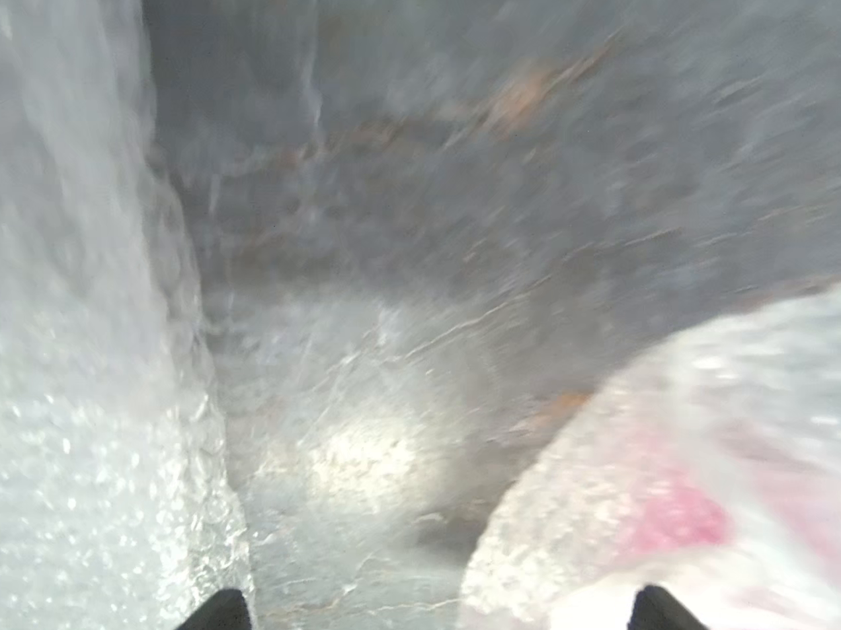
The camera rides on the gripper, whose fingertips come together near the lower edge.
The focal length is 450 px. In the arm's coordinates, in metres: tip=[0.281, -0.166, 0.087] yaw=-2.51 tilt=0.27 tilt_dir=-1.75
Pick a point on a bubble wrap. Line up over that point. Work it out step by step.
Bubble wrap: at (16, 519)
Spot straight below the gripper: (390, 453)
Offset right in the picture ≈ -0.118 m
Offset up in the picture ≈ -0.007 m
Picture right, in the arm's axes = (cos(yaw), sin(yaw)) = (cos(-2.51), sin(-2.51)) = (-0.807, -0.590)
Picture up, in the arm's axes = (-sin(yaw), cos(yaw)) = (0.590, -0.807)
Move = offset right · picture right + offset up · picture up = -0.118 · (-0.807, -0.590) + (-0.007) · (0.590, -0.807) = (0.091, 0.075) m
Target = tip + move = (0.281, -0.166) + (0.091, 0.075) = (0.372, -0.091) m
Distance to move = √(0.091² + 0.075²) = 0.118 m
Lined up already (within 0.02 m)? 0.118 ≥ 0.02, so no
